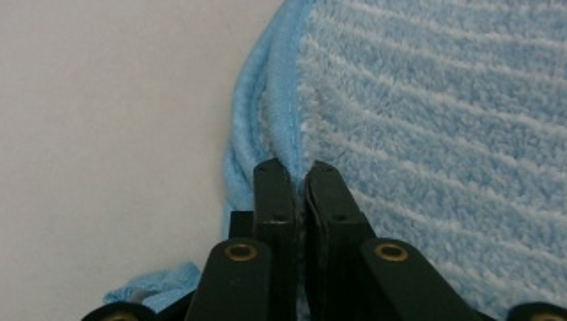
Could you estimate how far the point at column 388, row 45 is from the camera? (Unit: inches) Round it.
6 inches
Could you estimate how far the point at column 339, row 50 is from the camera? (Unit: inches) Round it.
6 inches
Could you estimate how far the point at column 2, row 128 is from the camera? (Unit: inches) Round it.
6 inches
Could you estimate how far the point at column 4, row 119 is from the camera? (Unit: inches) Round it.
6 inches
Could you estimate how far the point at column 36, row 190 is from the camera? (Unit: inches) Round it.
5 inches
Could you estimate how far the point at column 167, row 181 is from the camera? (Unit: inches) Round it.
5 inches
